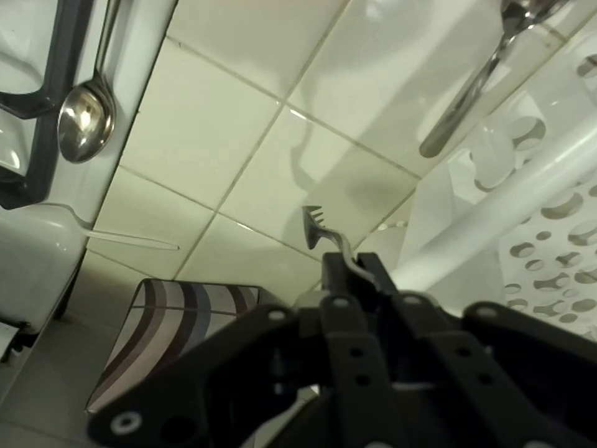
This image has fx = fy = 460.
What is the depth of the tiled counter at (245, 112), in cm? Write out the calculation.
Actual span ≈ 19.1 cm
Edge pixels: (151, 77), (419, 178)
Apparent span = √((419 - 151)² + (178 - 77)²) = 286 px
Distance = focal length × actual span / apparent span = 460 × 19.1 / 286 = 30.7 cm
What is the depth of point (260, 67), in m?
0.275
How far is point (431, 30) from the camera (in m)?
0.248
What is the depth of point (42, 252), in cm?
41.8
